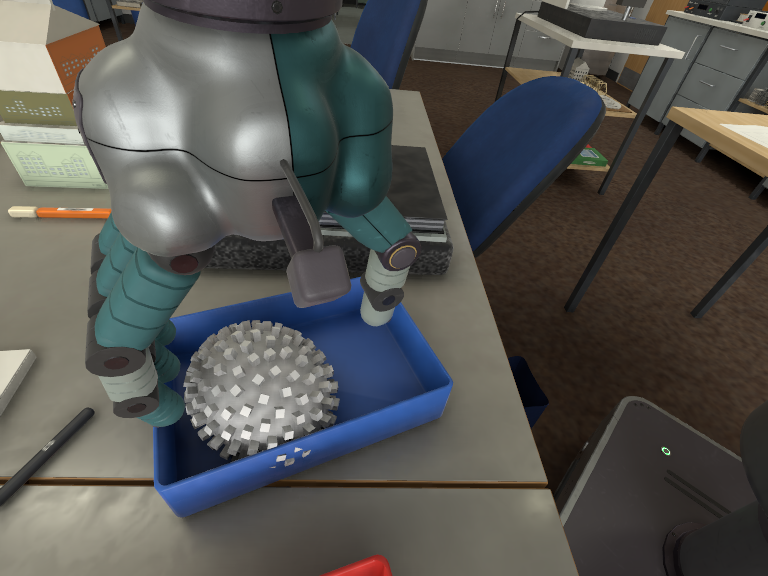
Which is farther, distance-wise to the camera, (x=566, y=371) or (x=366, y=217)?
(x=566, y=371)

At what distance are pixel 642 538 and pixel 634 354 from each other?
2.919ft

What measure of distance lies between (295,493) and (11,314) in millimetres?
415

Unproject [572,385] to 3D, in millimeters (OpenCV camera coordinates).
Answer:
(648, 335, 1322)

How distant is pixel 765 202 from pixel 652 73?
169.2 centimetres

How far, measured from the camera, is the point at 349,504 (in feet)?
1.112

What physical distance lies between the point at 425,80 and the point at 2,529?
4.670m

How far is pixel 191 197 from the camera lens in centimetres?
16.4

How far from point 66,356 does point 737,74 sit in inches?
158.20

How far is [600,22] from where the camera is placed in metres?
1.936

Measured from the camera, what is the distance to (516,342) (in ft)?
4.748

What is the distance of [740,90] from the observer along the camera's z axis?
2726mm

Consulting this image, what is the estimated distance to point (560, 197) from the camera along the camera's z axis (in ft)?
7.815

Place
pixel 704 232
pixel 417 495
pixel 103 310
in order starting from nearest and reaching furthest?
1. pixel 103 310
2. pixel 417 495
3. pixel 704 232

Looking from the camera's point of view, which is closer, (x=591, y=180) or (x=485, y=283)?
(x=485, y=283)

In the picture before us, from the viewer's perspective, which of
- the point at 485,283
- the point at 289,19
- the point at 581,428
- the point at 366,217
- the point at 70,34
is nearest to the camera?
the point at 289,19

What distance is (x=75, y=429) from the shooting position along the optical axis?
14.16 inches

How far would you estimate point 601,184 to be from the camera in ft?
8.002

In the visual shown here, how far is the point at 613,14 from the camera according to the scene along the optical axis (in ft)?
7.252

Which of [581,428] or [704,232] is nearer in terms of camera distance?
[581,428]

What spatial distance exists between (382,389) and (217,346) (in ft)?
0.587

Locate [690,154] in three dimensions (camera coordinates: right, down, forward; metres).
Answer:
(2.540, -1.107, 3.186)

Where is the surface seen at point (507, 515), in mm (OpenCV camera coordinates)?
(110, 203, 344)
